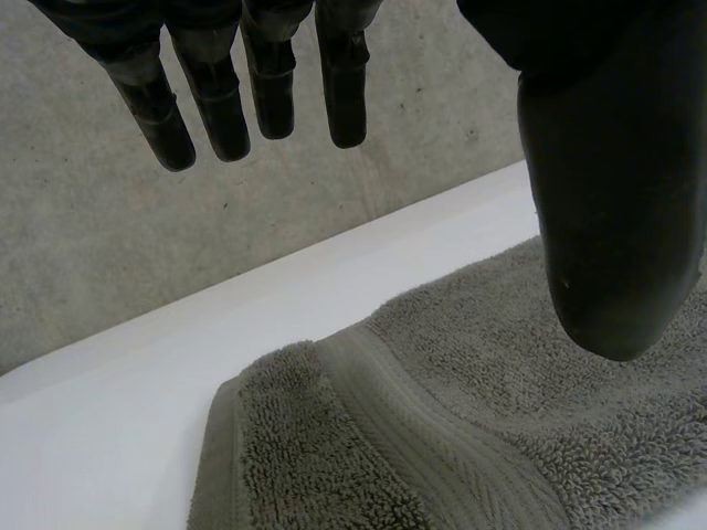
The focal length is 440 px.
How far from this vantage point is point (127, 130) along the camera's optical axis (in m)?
0.550

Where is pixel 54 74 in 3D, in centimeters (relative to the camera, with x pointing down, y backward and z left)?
(-23.2, -51.3, 35.8)

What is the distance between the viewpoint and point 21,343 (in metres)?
0.553

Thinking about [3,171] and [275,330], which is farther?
[3,171]

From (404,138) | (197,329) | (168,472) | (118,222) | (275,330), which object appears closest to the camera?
(168,472)

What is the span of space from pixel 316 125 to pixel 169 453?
0.493 meters

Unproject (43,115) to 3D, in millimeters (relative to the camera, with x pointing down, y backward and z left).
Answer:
(-185, -517, 374)

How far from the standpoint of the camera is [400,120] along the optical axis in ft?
2.231

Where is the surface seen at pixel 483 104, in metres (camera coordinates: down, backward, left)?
(-0.277, -0.727, -0.217)

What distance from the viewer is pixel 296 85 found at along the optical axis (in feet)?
2.017

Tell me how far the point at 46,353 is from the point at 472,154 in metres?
0.699

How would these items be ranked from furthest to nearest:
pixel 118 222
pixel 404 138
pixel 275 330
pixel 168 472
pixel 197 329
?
1. pixel 404 138
2. pixel 118 222
3. pixel 197 329
4. pixel 275 330
5. pixel 168 472

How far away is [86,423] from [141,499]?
13.8 centimetres

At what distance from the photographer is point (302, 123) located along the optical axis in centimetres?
62.6

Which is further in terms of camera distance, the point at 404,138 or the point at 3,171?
the point at 404,138

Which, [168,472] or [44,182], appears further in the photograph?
[44,182]

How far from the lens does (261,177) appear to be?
2.036 feet

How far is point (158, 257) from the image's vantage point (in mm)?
591

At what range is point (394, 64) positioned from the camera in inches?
26.02

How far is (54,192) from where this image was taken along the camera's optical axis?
0.535 metres

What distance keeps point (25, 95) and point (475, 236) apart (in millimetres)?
543

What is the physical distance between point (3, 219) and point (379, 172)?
50.1 centimetres

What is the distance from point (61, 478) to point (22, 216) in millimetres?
385
